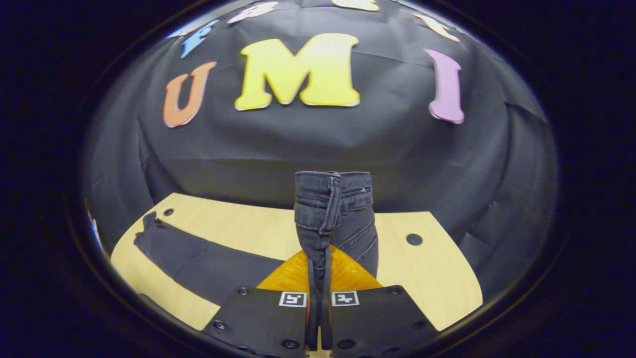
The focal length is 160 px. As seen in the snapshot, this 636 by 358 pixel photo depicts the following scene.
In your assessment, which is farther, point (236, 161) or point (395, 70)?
point (236, 161)

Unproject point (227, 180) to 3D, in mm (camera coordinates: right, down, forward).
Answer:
(-299, -8, 466)

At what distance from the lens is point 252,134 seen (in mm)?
392

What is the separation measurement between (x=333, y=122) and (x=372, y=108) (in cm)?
10.6

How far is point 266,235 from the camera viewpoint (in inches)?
13.02

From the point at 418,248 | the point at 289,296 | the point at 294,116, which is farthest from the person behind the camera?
the point at 294,116

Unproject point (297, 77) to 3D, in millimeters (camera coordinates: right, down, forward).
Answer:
(-53, -296, 315)

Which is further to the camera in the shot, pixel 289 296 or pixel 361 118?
pixel 361 118

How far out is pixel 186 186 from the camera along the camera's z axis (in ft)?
1.67

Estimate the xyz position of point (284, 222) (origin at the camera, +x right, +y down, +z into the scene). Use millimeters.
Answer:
(-86, 113, 387)

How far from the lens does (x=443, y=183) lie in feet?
1.29

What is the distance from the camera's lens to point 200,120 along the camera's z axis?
386mm

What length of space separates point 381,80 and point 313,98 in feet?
0.59

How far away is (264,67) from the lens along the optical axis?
0.30m

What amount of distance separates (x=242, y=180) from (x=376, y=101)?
0.46 meters

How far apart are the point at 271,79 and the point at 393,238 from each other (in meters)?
0.54

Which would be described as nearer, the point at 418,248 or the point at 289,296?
the point at 289,296

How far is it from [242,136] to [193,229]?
0.32 metres

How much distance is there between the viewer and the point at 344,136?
368 mm

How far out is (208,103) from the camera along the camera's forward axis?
0.36 metres

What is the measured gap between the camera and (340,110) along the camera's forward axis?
34.5 cm

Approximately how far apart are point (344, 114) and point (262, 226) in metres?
0.36

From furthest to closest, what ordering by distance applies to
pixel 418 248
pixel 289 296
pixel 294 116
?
pixel 294 116, pixel 418 248, pixel 289 296
